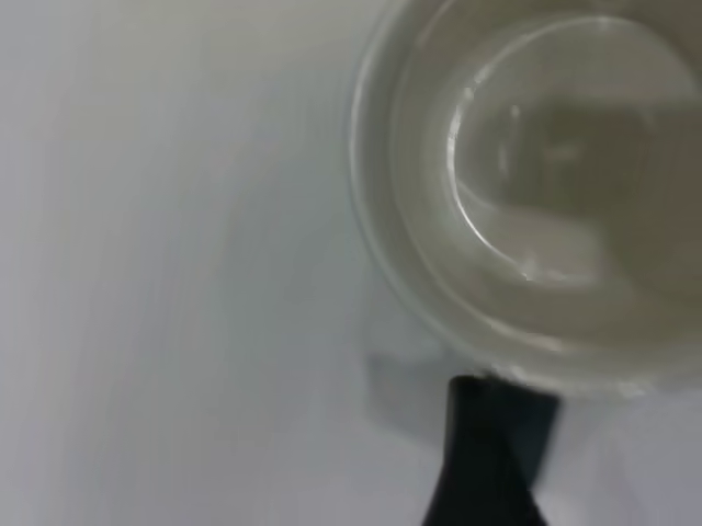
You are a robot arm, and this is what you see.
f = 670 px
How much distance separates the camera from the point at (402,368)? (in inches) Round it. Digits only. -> 8
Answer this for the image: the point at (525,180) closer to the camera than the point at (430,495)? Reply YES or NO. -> NO
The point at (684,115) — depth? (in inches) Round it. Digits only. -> 7
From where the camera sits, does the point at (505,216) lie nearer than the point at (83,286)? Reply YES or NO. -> YES
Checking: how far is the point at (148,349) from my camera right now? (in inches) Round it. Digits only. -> 10
